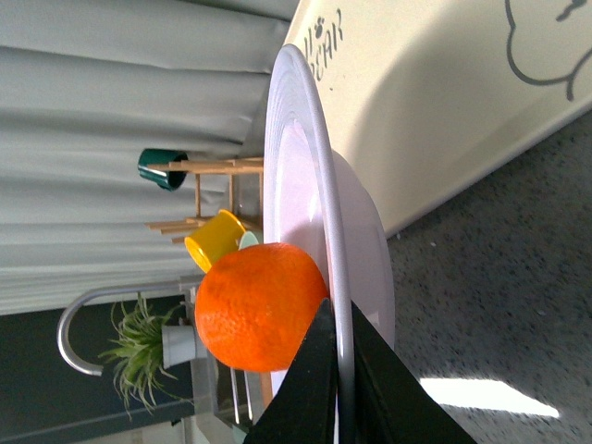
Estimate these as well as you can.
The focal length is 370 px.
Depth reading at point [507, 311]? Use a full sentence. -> The depth of point [507, 311] is 17.4 centimeters.
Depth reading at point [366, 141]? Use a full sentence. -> The depth of point [366, 141] is 27.6 centimeters.
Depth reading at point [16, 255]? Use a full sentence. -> The depth of point [16, 255] is 97.2 centimeters.
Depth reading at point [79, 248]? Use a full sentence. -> The depth of point [79, 248] is 104.7 centimeters.
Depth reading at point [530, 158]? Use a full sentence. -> The depth of point [530, 158] is 15.9 centimeters.
